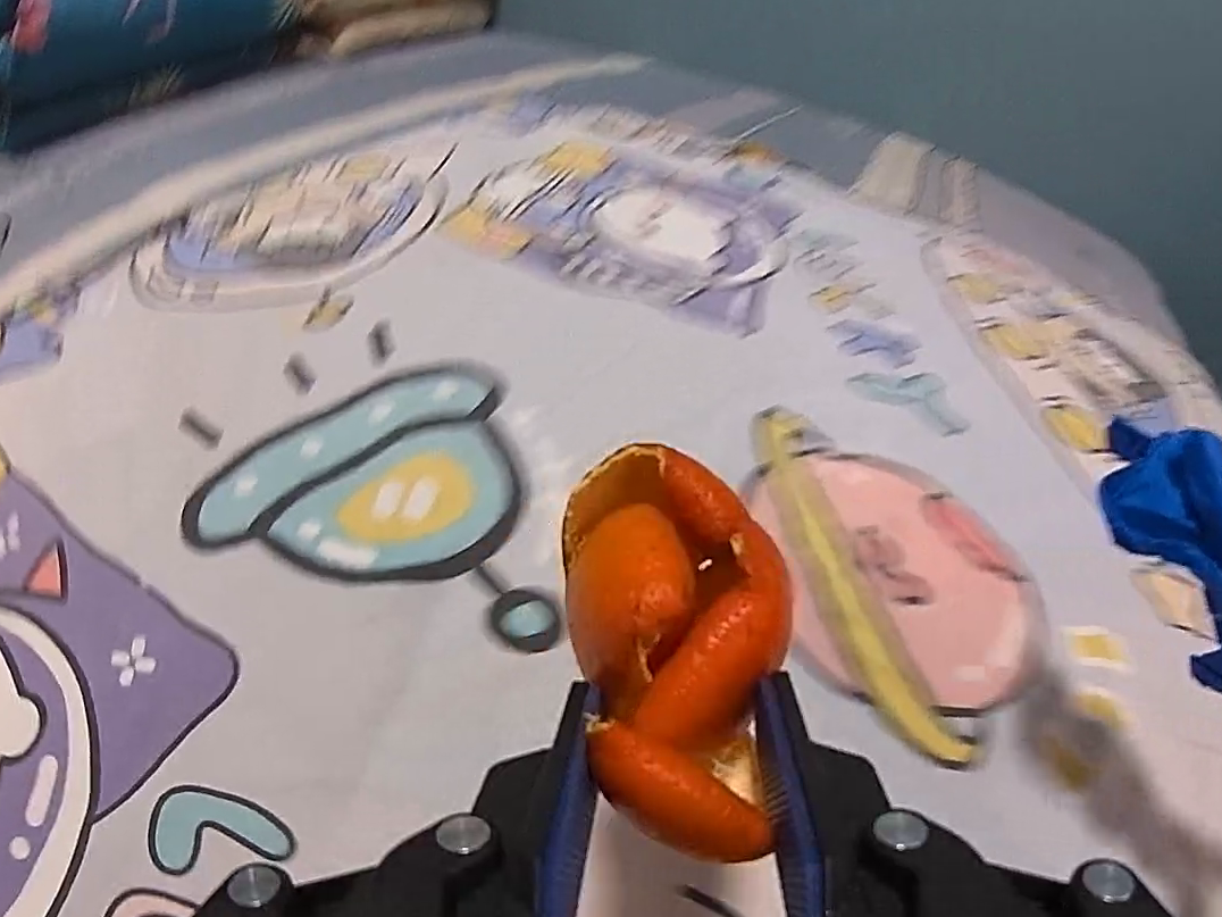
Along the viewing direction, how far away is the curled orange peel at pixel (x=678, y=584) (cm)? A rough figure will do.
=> 12cm
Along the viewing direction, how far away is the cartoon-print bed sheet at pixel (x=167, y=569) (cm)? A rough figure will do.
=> 22cm
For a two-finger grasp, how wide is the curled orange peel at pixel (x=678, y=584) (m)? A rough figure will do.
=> 0.04m
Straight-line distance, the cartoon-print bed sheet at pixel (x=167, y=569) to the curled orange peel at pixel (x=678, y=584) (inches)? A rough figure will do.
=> 9in
